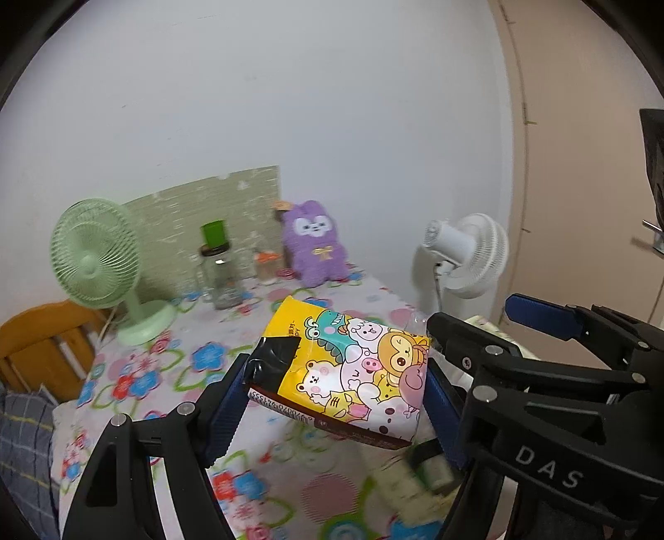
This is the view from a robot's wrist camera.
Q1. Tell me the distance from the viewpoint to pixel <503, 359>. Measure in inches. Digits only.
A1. 2.6

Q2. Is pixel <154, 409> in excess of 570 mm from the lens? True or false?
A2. False

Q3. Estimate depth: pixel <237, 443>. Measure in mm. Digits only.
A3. 253

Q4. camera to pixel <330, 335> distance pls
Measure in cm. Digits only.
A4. 10.4

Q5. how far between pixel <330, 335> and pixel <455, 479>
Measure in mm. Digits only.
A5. 177

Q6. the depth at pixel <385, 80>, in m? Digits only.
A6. 0.563

